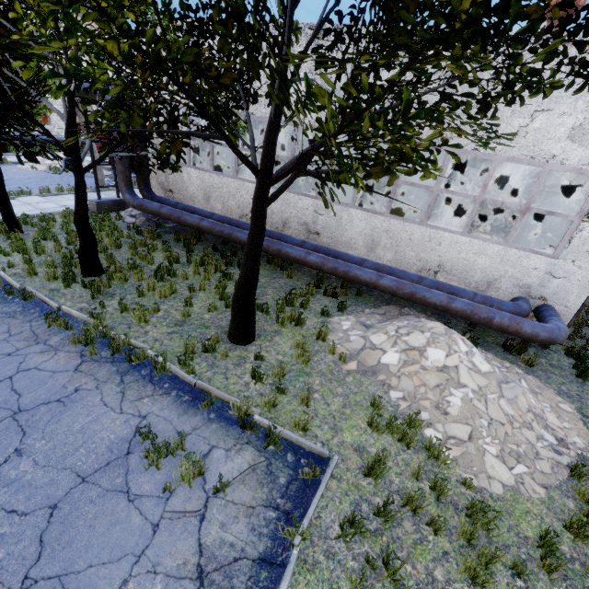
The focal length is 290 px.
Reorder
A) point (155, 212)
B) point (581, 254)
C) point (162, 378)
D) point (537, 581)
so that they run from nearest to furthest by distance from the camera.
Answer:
point (537, 581) → point (162, 378) → point (581, 254) → point (155, 212)

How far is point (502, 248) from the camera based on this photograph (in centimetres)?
950

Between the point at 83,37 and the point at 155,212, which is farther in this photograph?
the point at 155,212

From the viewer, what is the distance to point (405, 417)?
6.24 meters

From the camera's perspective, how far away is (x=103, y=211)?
14.4 metres

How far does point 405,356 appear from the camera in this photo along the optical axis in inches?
281

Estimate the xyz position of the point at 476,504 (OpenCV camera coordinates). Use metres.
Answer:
(2.86, 3.31, 4.63)

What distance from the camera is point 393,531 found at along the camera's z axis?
4.34m

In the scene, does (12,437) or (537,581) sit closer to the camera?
(537,581)

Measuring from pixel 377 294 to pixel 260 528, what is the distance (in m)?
8.65

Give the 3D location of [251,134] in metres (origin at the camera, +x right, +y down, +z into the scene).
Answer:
(-0.91, -3.39, 6.25)

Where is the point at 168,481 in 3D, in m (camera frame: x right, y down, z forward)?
(-1.82, 2.72, 4.28)

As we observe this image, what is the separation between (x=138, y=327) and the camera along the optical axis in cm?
747

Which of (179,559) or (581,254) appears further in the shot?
(581,254)

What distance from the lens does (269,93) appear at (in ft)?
14.6

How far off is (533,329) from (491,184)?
28.4m

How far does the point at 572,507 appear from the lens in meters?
5.08

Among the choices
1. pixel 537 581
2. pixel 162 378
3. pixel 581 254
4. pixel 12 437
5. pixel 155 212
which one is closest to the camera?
pixel 537 581

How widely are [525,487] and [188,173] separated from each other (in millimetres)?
15477

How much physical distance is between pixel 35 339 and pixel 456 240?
12118 millimetres

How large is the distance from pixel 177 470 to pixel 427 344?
5900 millimetres

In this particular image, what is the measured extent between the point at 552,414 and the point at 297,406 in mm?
6130

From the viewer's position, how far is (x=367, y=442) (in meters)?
5.58
